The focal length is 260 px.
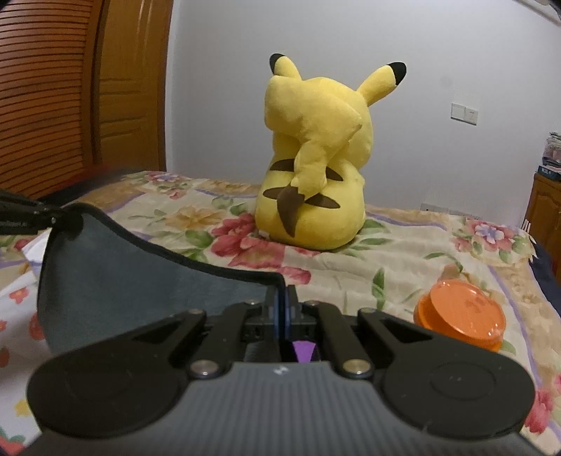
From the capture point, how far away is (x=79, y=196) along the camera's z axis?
0.61 m

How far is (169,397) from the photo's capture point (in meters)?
0.04

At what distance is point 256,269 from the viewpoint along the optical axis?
45.6cm

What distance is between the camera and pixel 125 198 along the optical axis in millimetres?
669

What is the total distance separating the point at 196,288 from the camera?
7.06 inches

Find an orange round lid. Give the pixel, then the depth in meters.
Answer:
[459, 312], 0.145 meters

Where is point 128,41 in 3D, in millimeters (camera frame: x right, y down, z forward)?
(-980, -1197, 1106)

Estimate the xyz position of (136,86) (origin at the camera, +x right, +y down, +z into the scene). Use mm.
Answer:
(-962, -946, 1326)

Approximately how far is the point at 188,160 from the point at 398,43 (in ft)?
5.21

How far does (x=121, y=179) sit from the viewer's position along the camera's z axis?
0.79 m

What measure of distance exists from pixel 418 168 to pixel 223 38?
4.790ft

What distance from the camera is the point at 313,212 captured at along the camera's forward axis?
1.587ft

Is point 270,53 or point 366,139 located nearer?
point 366,139

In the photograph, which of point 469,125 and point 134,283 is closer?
point 134,283

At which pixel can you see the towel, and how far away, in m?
[140, 281], 0.182 m

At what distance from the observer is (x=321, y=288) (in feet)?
1.35

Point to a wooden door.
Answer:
[70, 88]

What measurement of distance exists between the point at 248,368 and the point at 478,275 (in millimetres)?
591

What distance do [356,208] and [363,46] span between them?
1.17m

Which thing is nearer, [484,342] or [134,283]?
[484,342]
